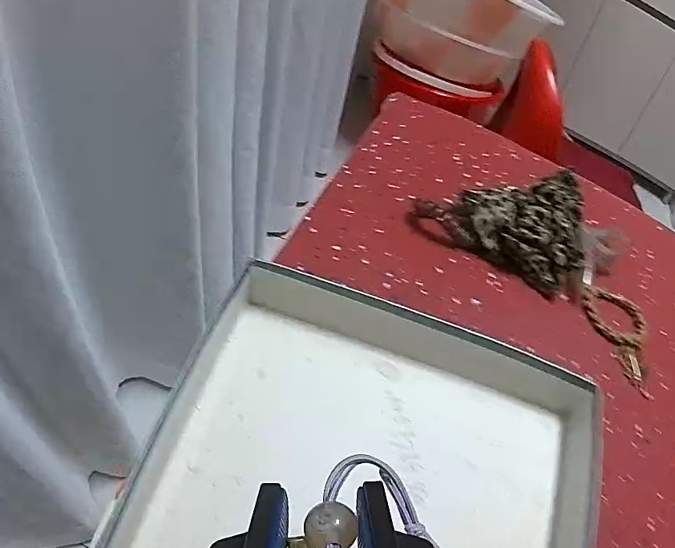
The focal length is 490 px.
Is point column 279, row 146 or is point column 414, row 431 the farther one from the camera? Use a full sentence. Comparing point column 279, row 146 with point column 414, row 431, the object at greater depth is point column 279, row 146.
Figure out whether point column 470, row 316 or point column 161, row 491 is nearer the camera. Use a full sentence. Of point column 161, row 491 and point column 470, row 316, nearest the camera position is point column 161, row 491.
Tell me the distance from the viewpoint to point column 20, row 529. Use a full sentence. The depth of point column 20, row 529 is 43.9 centimeters.
From the camera, how far is point column 138, row 372? Use a full sentence. Along the camera's viewing axis, point column 138, row 372 is 64.1 centimeters out.
Guess how far point column 575, row 479 is from the lens. Use a full sentence. Point column 575, row 479 is at a depth of 21.7 centimeters.
